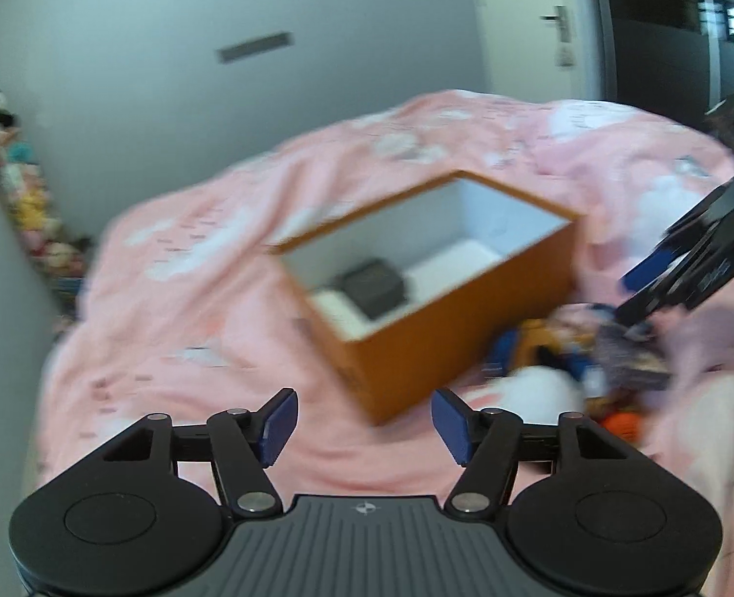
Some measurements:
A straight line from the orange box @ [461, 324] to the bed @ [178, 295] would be 39 centimetres long.
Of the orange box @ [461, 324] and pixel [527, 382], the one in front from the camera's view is pixel [527, 382].
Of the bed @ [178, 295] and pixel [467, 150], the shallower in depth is the bed @ [178, 295].
